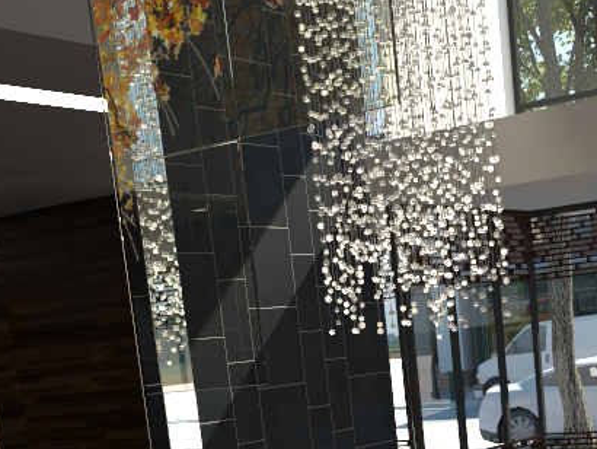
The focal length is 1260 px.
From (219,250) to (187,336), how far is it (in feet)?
0.78

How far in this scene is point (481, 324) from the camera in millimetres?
11662

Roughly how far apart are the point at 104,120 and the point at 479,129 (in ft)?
27.4

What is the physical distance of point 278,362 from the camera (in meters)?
9.26

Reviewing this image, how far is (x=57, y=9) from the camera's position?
2.05 meters

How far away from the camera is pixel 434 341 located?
36.0ft

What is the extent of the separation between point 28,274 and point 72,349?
125 millimetres

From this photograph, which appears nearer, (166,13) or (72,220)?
(72,220)

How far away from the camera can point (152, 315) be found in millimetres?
3307

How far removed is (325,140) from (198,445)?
2.76 meters

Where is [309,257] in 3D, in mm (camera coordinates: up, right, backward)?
(-242, 81, -9731)

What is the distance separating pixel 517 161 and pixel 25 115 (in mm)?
8341

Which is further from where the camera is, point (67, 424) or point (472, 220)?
point (472, 220)

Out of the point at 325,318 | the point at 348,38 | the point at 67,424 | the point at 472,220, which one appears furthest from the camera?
the point at 472,220

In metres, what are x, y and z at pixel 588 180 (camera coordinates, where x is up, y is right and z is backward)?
(0.35, 2.28, -10.24)

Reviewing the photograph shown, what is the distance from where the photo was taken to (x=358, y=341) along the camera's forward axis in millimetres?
10091

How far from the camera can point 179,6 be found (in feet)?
10.6

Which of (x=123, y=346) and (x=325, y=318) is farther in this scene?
(x=325, y=318)

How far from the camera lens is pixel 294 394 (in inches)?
368

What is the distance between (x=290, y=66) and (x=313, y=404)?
6682 mm

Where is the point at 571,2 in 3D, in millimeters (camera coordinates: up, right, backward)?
(1958, 2507, -12347)

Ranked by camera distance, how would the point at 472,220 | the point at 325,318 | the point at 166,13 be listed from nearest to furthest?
the point at 166,13 < the point at 325,318 < the point at 472,220

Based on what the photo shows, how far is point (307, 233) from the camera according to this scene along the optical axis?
32.0 feet
